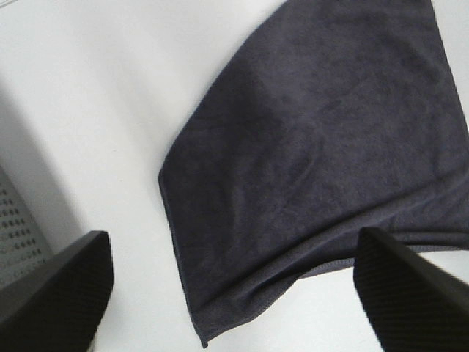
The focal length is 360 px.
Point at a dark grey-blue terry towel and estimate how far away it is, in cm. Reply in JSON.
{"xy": [327, 132], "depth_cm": 39.3}
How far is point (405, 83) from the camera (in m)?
0.402
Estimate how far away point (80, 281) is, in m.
0.097
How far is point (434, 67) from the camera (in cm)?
40.4
